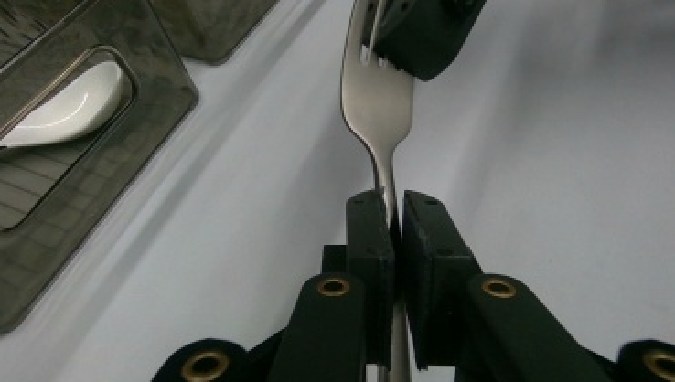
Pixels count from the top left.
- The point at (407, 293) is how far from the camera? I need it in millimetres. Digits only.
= 86
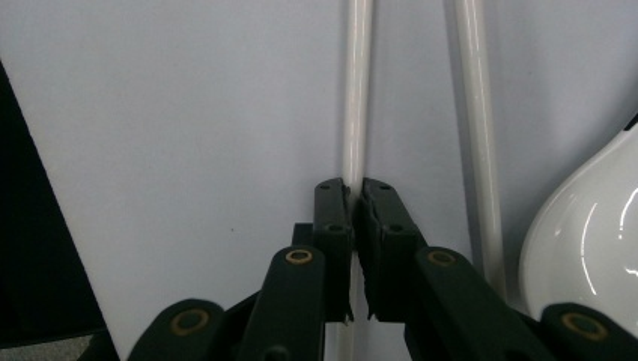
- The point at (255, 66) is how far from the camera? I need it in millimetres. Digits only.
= 102
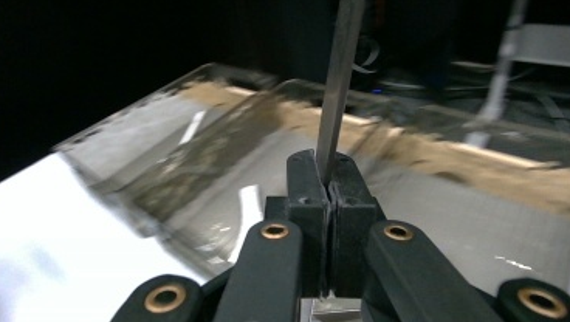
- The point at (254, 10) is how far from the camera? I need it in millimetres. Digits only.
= 1385
